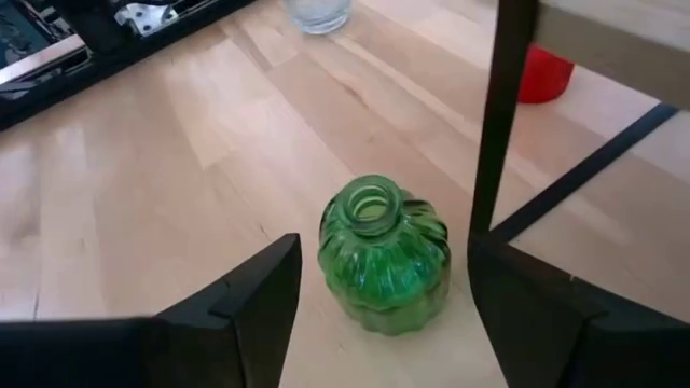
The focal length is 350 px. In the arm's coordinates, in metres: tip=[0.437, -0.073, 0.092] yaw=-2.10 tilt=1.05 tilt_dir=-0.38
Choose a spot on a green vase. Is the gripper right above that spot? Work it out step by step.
Green vase: at (384, 252)
Spot straight below the gripper: (401, 320)
Gap right in the image ≈ -0.002 m
Gap up in the image ≈ 0.020 m
Image right, in the arm's axes = (cos(yaw), sin(yaw)) = (cos(-2.10), sin(-2.10)) = (-0.505, -0.863)
Image up, in the arm's axes = (-sin(yaw), cos(yaw)) = (0.863, -0.505)
Move = gap right × image right + gap up × image up = -0.002 × (-0.505, -0.863) + 0.020 × (0.863, -0.505) = (0.018, -0.008) m
Target = tip + move = (0.437, -0.073) + (0.018, -0.008) = (0.455, -0.081) m
Length of the move = √(0.018² + (-0.008)²) = 0.01970 m
Lined up (within 0.02 m)? 0.01970 < 0.02, so yes
